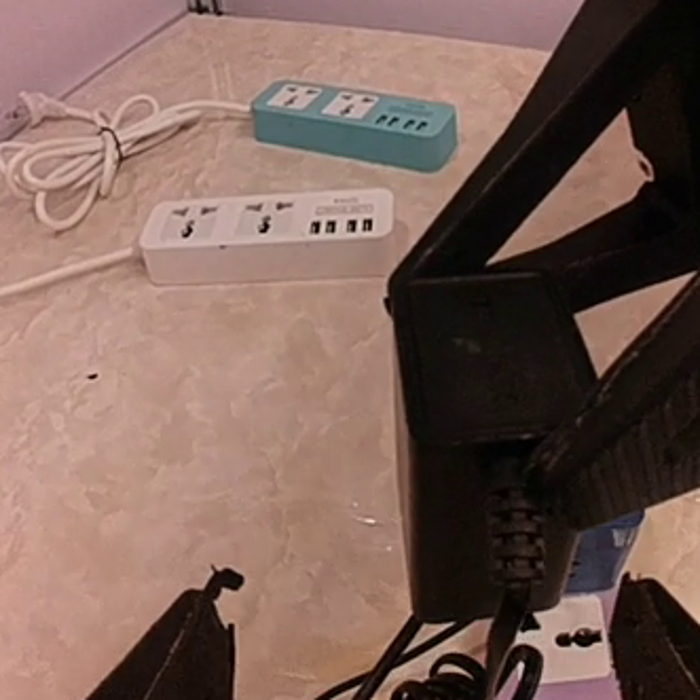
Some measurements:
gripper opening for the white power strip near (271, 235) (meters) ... 0.056
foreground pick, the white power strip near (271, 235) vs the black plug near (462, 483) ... black plug
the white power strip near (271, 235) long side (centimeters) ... 15.7
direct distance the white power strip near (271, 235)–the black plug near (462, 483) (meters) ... 0.361
